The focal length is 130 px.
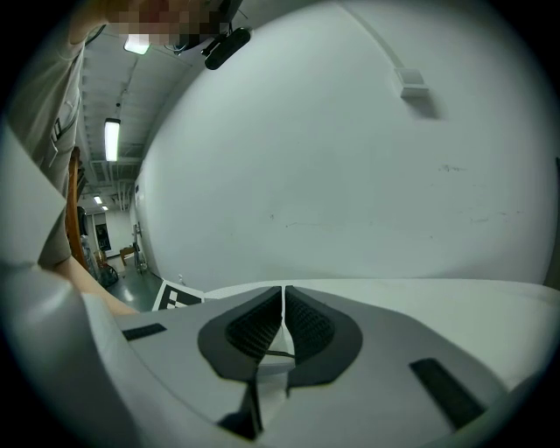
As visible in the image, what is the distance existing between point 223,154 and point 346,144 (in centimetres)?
50.9

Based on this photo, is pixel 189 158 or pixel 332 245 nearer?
pixel 332 245

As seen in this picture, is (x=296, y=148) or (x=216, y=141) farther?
(x=216, y=141)

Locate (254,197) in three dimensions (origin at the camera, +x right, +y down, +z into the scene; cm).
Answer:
(-10.3, -9.8, 49.7)

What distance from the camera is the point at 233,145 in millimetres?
507

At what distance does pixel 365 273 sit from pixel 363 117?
0.46 m

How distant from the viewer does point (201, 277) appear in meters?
0.83

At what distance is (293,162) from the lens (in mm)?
405

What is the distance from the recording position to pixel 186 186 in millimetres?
737

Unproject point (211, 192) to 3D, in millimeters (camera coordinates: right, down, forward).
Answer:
(-353, -156, 616)

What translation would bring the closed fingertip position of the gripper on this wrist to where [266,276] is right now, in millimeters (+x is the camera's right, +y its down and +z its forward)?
(-55, 173, 429)

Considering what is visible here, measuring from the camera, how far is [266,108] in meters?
0.41

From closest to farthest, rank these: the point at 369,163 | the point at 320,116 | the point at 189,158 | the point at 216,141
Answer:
the point at 369,163 < the point at 320,116 < the point at 216,141 < the point at 189,158

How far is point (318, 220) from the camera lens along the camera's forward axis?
15.78 inches

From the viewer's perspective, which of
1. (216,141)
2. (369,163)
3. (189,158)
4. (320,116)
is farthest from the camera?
(189,158)

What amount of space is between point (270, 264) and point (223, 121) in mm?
699

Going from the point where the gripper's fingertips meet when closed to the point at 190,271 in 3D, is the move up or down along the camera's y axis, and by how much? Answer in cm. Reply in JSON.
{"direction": "down", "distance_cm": 34.8}

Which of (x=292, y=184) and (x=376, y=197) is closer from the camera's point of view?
(x=376, y=197)

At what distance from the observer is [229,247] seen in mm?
617

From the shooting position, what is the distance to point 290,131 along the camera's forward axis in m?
0.39

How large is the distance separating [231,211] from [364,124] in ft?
1.91

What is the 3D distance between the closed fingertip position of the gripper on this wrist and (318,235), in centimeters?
32.7

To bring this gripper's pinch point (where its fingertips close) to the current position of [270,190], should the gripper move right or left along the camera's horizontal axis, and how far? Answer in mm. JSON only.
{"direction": "left", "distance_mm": 29}

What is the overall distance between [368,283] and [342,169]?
343 millimetres

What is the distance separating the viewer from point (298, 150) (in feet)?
1.28

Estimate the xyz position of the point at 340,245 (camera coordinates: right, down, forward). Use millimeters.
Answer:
(182, 69, 380)

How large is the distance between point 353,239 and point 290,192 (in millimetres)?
246
